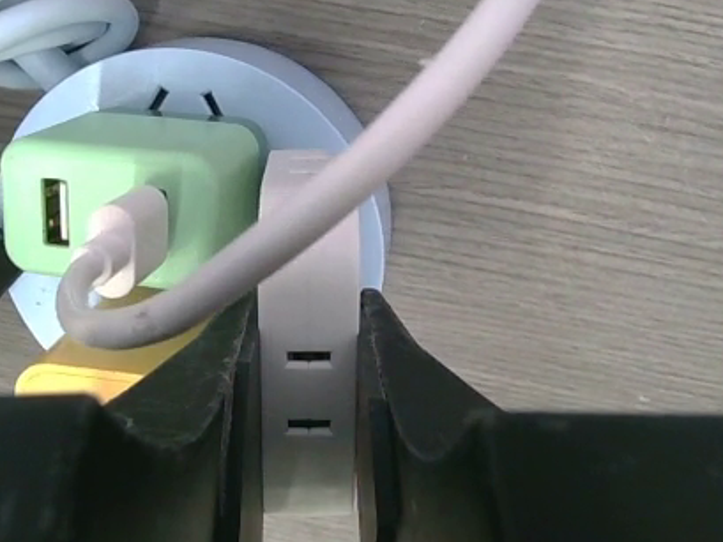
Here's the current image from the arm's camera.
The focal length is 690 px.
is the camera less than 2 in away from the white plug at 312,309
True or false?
False
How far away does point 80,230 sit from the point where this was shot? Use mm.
122 mm
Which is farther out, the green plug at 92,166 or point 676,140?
Point 676,140
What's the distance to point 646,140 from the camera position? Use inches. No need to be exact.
7 in
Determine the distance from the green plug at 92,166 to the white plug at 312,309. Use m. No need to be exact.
0.05 m
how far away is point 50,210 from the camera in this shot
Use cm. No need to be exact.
12 cm
